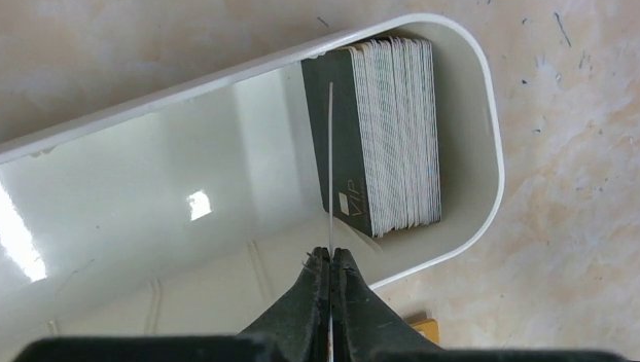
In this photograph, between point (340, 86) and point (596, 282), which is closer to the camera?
point (340, 86)

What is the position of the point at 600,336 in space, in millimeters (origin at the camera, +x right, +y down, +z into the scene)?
(234, 130, 355)

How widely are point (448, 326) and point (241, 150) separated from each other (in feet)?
0.628

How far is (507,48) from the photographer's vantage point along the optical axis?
26.4cm

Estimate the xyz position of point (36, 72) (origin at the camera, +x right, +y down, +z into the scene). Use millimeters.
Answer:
(-128, -49, 205)

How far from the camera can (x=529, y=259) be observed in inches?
12.27

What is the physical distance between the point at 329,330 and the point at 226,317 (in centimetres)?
13.6

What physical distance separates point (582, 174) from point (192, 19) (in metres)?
0.270

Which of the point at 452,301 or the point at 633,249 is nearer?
the point at 452,301

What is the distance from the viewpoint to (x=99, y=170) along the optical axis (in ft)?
0.726

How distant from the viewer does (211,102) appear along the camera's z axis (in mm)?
227

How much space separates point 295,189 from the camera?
9.81 inches

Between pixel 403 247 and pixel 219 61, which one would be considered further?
pixel 219 61

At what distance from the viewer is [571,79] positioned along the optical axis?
282 millimetres

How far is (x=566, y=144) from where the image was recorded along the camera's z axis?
29.4 centimetres

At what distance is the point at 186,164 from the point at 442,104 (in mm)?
130

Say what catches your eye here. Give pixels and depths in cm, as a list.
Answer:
- white tray (126, 172): 22.5 cm
- credit card (344, 141): 20.8 cm

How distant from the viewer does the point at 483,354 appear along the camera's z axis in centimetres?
3.2
